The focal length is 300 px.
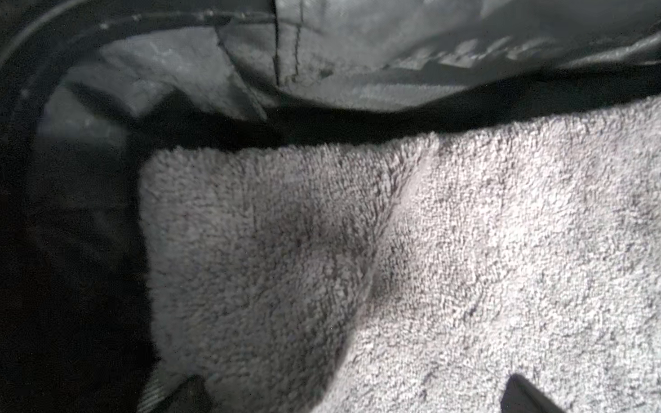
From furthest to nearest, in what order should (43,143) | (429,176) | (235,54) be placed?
(429,176) > (235,54) > (43,143)

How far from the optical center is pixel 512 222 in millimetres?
140

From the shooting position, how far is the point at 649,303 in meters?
0.141

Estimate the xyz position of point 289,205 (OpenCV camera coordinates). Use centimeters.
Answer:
(-1.4, 0.0, 10.5)

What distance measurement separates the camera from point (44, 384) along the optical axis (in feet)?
0.243

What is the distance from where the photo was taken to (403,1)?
100 mm

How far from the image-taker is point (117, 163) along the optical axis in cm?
9.7

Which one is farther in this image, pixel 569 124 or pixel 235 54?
pixel 569 124

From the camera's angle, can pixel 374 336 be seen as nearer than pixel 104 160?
No

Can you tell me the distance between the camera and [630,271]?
0.465 ft

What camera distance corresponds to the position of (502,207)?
14.0 cm

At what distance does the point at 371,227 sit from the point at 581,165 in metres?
0.115

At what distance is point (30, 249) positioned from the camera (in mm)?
79

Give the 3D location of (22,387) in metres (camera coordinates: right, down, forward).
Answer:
(-0.067, 0.037, 0.070)

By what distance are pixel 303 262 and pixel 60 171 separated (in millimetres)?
70

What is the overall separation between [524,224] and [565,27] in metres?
0.086

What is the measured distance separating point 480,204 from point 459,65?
6.6 cm

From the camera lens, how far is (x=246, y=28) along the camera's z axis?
101 millimetres

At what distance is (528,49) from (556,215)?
0.079 meters

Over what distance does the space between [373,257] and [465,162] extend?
64 millimetres

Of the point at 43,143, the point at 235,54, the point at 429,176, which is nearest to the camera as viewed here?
the point at 43,143

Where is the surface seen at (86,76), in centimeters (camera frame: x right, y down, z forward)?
(-6.7, -3.3, 9.1)

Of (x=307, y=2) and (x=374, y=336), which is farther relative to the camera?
(x=374, y=336)
